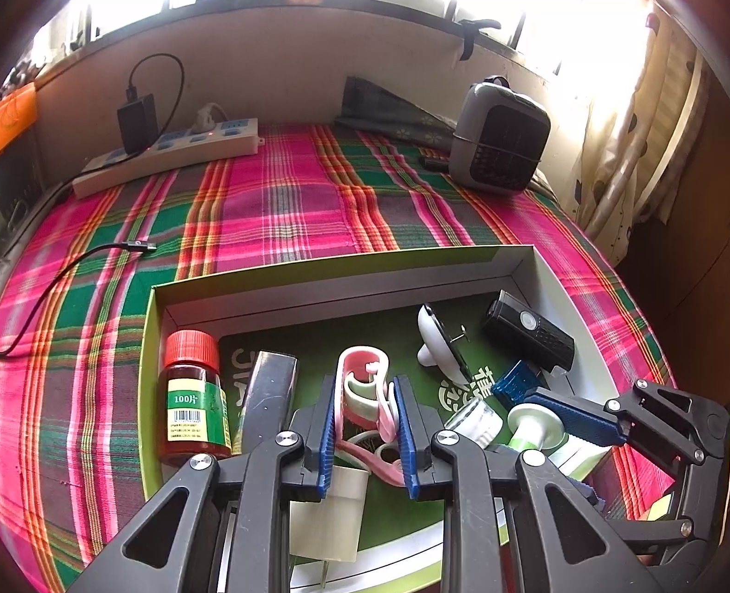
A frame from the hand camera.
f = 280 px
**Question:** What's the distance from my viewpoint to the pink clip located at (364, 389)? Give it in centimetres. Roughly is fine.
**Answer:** about 11 centimetres

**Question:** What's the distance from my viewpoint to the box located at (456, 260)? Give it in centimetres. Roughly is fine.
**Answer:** about 17 centimetres

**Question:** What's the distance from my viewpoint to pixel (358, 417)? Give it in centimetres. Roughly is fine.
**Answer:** about 11 centimetres

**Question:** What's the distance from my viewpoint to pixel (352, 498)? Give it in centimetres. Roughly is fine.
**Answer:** about 9 centimetres

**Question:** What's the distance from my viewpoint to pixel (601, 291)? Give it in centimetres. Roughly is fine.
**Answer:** about 24 centimetres

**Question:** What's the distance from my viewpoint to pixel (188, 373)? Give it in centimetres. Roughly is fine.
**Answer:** about 9 centimetres

